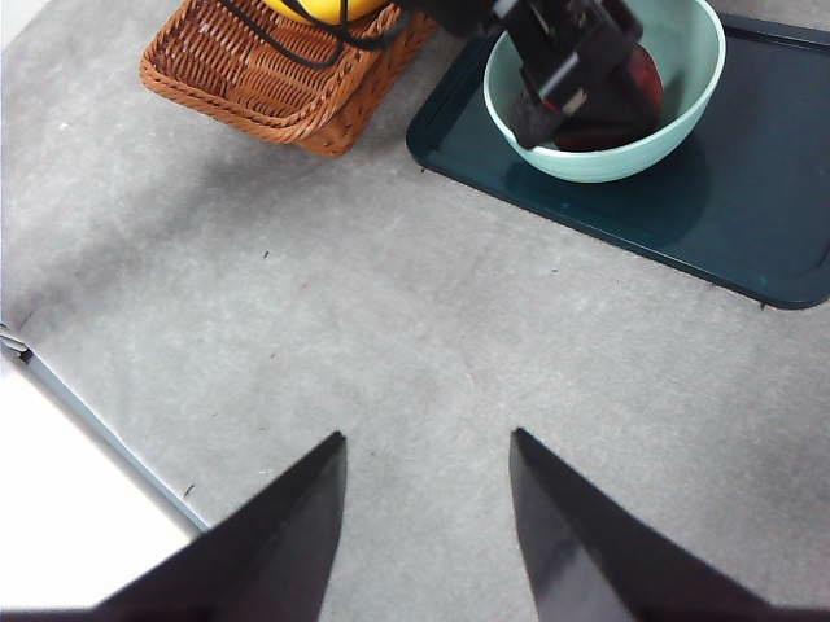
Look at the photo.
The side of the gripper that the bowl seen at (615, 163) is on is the right.
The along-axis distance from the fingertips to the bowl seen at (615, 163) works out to 19.2 cm.
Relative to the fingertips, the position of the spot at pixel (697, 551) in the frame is lower.
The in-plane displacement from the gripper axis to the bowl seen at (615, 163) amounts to 9.3 cm right and 3.4 cm up.
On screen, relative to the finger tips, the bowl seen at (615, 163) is higher.
